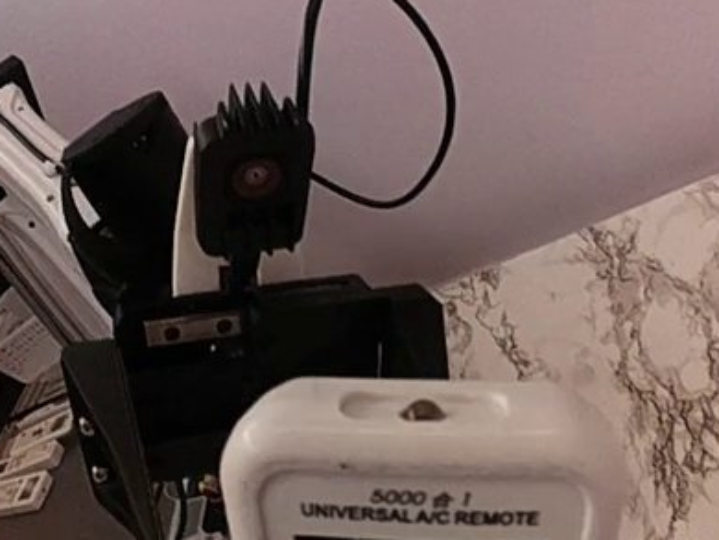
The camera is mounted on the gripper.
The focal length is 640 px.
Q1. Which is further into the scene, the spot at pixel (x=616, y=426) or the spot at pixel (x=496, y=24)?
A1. The spot at pixel (x=496, y=24)

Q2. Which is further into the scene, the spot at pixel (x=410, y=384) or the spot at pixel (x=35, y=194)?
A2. The spot at pixel (x=35, y=194)

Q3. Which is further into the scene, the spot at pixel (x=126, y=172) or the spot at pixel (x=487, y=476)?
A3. The spot at pixel (x=126, y=172)

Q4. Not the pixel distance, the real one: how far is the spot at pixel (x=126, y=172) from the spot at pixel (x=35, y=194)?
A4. 159 millimetres

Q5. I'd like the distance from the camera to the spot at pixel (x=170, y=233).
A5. 277 millimetres

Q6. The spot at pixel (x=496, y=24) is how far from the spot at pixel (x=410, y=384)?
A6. 601 millimetres

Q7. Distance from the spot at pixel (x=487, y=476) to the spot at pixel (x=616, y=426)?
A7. 411 millimetres

